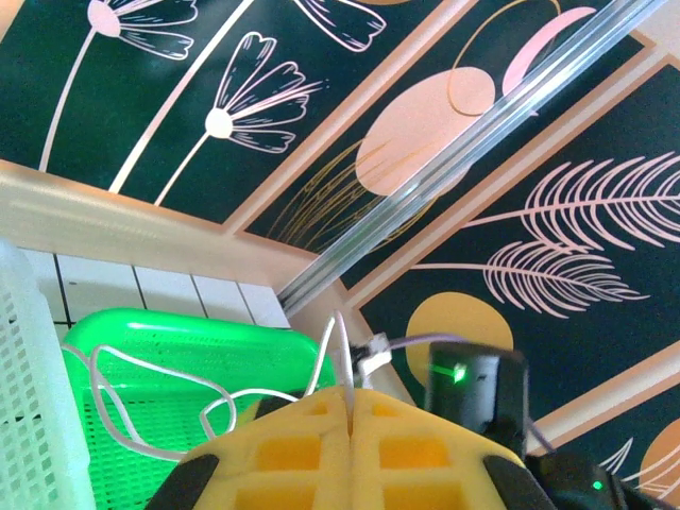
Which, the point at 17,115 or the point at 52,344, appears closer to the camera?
the point at 52,344

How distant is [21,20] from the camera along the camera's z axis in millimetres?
308

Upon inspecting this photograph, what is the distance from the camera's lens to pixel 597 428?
0.57 meters

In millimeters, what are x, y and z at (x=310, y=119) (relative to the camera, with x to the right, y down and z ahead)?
(-34, -172, 523)

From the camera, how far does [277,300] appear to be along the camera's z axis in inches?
33.95

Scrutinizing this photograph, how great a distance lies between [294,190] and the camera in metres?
0.62

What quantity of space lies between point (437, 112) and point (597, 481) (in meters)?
0.51

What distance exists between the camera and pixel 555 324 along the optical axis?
0.62 m

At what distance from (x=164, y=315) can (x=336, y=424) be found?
15.53 inches

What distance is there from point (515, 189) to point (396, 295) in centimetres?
26.9

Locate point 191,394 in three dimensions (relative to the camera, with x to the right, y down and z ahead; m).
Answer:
(-0.177, 0.166, 0.506)

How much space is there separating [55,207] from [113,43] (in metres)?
0.20

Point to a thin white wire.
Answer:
[345, 361]

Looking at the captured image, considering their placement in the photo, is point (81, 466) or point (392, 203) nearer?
point (81, 466)

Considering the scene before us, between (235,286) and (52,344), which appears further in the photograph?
(235,286)

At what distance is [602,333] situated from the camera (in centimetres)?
58.7

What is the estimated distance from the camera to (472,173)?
719 millimetres

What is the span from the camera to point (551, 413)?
0.60 metres
